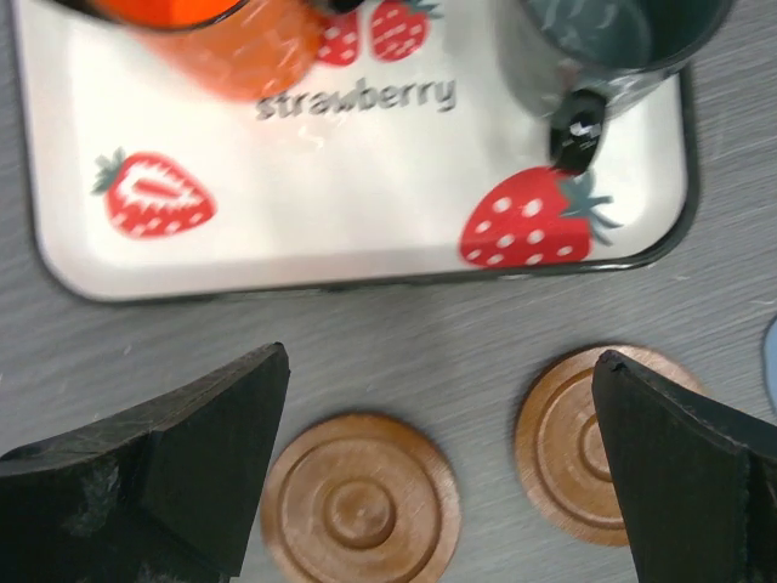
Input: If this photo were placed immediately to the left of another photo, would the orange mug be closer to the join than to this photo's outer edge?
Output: No.
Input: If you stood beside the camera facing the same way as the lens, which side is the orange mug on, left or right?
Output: Left.
